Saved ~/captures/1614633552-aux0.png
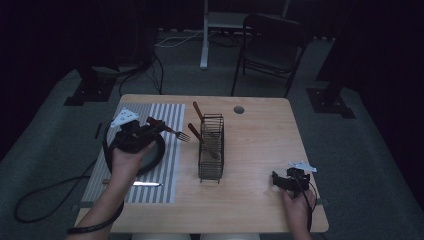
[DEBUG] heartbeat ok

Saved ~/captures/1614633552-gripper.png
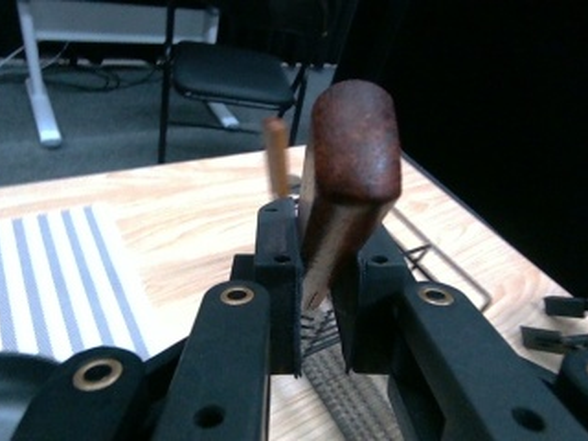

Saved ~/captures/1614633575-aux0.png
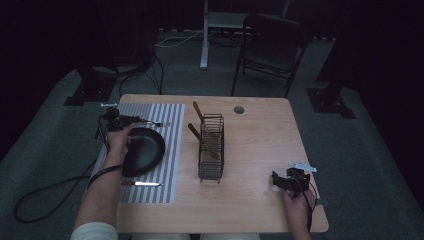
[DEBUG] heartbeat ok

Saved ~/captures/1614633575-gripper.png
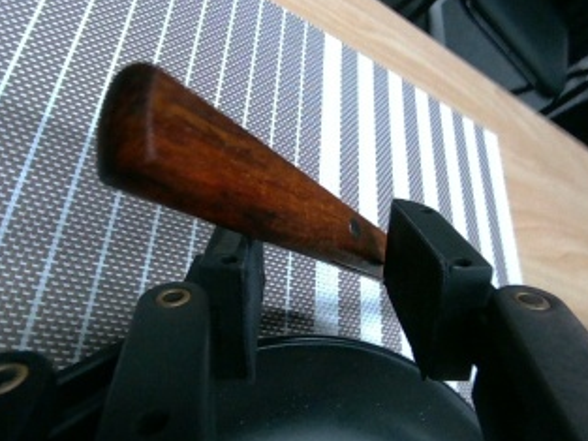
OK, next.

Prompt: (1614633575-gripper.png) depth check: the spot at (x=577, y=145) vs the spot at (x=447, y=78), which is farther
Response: The spot at (x=577, y=145).

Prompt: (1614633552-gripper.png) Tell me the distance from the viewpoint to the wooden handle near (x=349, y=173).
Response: 2.3 inches.

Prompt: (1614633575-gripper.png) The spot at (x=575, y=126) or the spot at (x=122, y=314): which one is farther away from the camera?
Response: The spot at (x=575, y=126).

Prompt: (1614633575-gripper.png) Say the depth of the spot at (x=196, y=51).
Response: 6.3 inches.

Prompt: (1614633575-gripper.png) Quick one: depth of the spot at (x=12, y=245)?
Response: 4.2 inches.

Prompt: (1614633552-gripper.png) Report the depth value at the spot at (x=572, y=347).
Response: 16.4 inches.

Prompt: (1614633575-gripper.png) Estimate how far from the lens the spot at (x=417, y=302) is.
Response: 3.4 inches.

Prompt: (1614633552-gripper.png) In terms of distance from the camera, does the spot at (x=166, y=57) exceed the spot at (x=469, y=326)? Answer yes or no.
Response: Yes.

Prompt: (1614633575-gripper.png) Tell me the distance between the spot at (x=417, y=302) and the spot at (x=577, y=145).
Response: 14.8 inches.

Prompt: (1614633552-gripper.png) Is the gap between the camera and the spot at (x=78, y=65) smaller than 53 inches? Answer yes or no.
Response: No.

